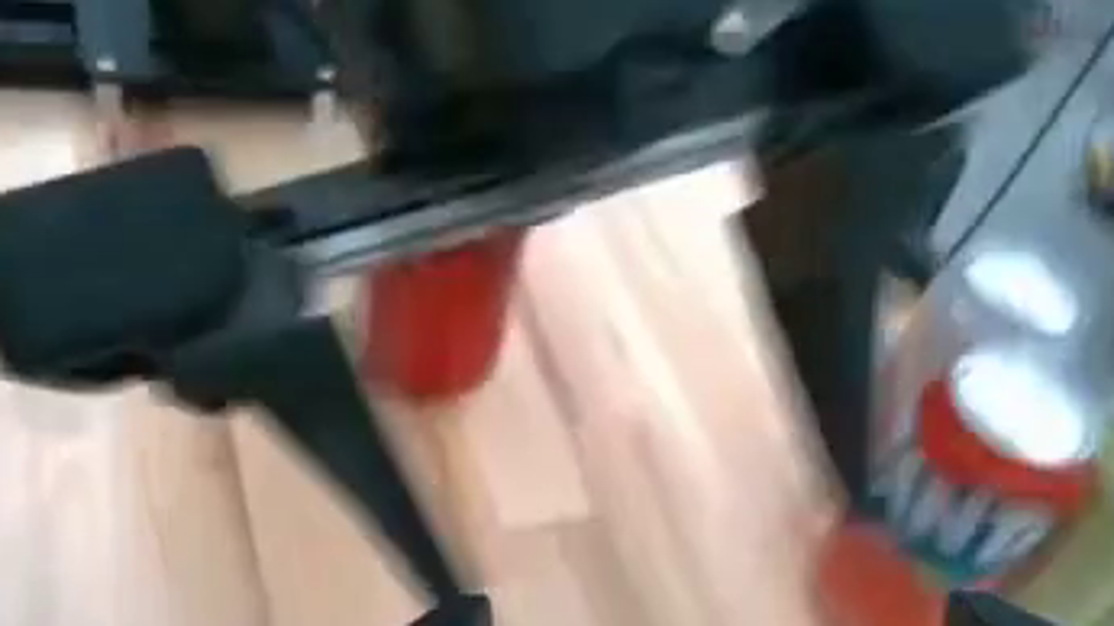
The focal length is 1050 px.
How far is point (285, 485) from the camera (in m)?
0.402
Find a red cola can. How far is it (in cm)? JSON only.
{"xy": [979, 475], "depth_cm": 34.5}
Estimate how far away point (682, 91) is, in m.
0.200
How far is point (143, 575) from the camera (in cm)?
36.0
